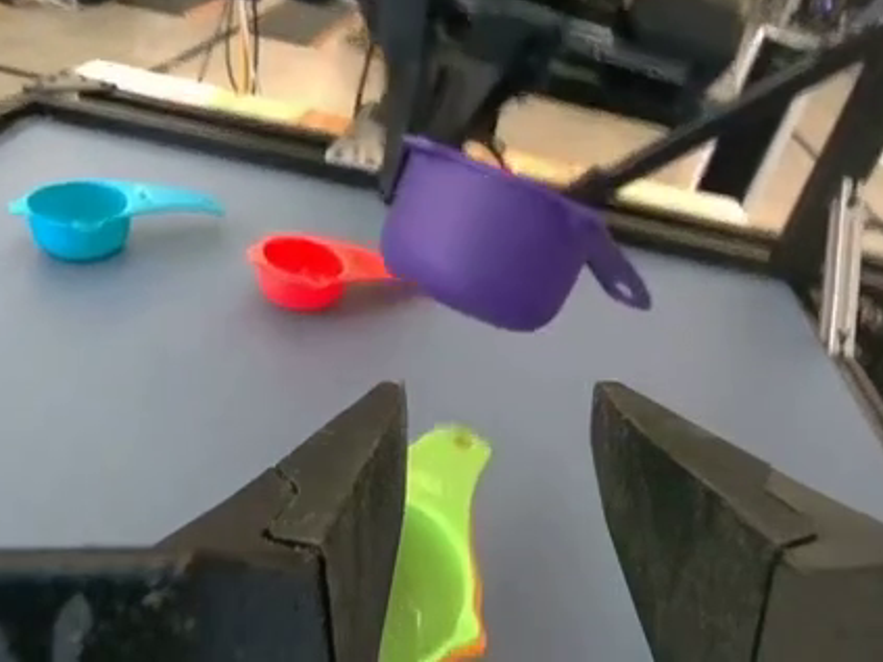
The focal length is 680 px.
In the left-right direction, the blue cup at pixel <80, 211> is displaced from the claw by 10 inches to the left.
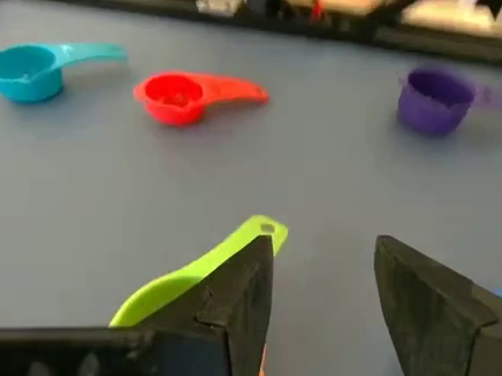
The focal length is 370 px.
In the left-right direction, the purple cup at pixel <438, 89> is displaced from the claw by 6 inches to the right.
